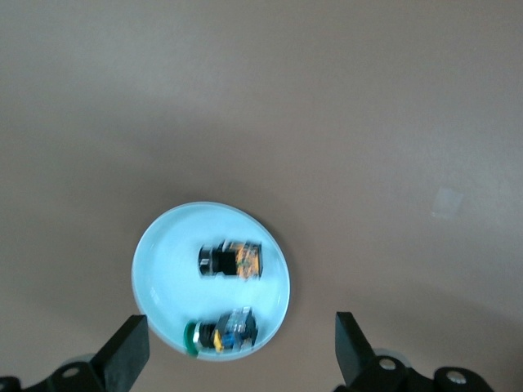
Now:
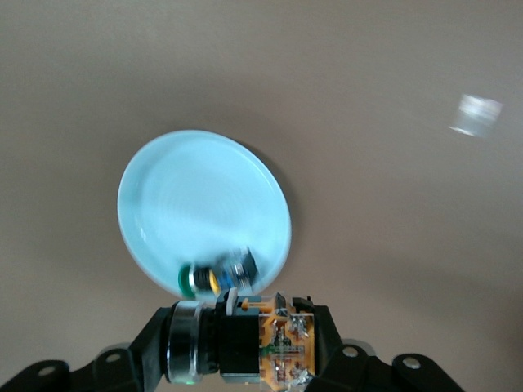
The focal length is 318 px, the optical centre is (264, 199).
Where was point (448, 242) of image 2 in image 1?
[428, 306]
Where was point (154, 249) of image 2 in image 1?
[162, 307]
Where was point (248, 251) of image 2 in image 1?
[250, 313]
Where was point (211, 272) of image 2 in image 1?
[216, 330]
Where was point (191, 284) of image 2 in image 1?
[195, 341]
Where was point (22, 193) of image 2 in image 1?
[41, 249]
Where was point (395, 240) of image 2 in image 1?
[382, 304]
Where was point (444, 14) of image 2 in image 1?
[415, 122]
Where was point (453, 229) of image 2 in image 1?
[431, 295]
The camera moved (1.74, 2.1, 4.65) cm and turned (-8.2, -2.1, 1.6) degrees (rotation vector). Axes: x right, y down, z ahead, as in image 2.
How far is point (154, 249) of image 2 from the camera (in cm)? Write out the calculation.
Same point in image 1: (162, 307)
Lens distortion: small
Without the rotation = (162, 307) rotated by (8.2, 2.1, -1.6) degrees = (181, 260)
Disparity in x = 181 - 154 = 27 px
Pixels from centre = 181 - 264 = -83 px
Depth = (focal length * move right - pixels from centre * move ahead) / disparity = (318 * 1.74 - (-83) * 4.65) / 27 = (553.32 - (-385.95)) / 27 = 939.27 / 27 = 34.8 cm
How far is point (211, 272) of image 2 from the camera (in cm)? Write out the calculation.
Same point in image 1: (216, 330)
Lens distortion: small
Without the rotation = (216, 330) rotated by (8.2, 2.1, -1.6) degrees = (233, 280)
Disparity in x = 233 - 211 = 22 px
Pixels from centre = 233 - 264 = -31 px
Depth = (focal length * move right - pixels from centre * move ahead) / disparity = (318 * 1.74 - (-31) * 4.65) / 22 = (553.32 - (-144.15)) / 22 = 697.47 / 22 = 31.7 cm
